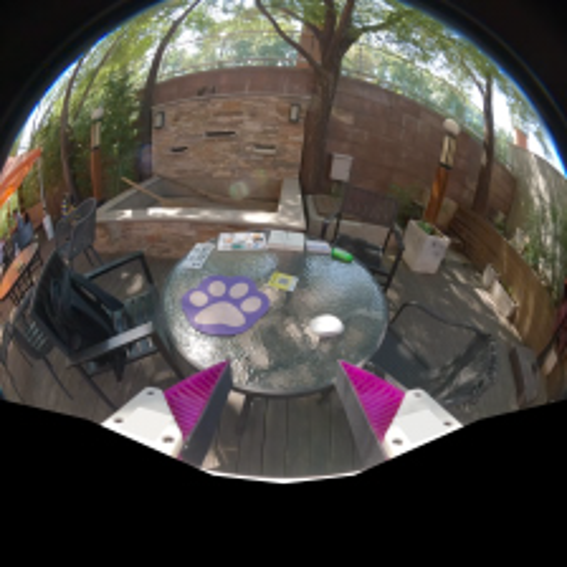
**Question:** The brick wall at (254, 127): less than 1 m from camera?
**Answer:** no

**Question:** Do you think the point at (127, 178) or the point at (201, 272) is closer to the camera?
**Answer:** the point at (201, 272)

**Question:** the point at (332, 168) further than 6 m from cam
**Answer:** no

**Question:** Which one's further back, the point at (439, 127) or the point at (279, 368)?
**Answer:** the point at (439, 127)

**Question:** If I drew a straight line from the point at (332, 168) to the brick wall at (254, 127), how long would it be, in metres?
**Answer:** 1.39 m

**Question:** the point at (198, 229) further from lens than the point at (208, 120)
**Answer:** no

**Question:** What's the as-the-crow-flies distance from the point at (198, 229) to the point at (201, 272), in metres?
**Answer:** 1.22 m

